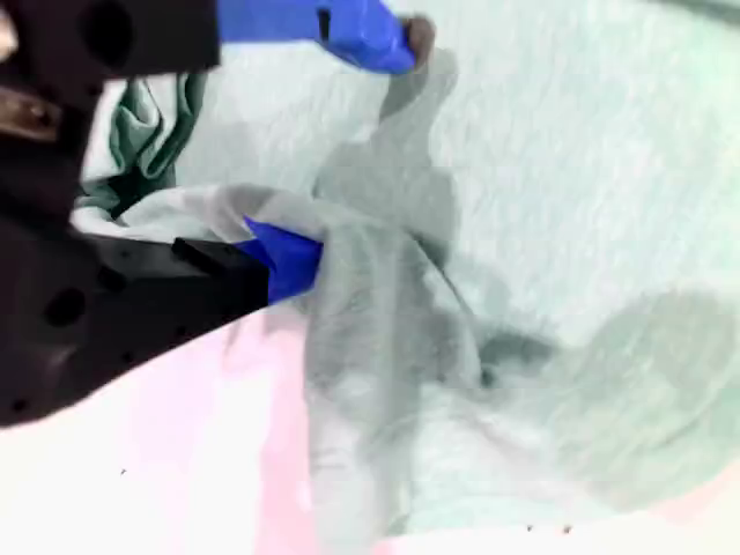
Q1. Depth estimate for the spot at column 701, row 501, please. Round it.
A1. Approx. 7 centimeters.

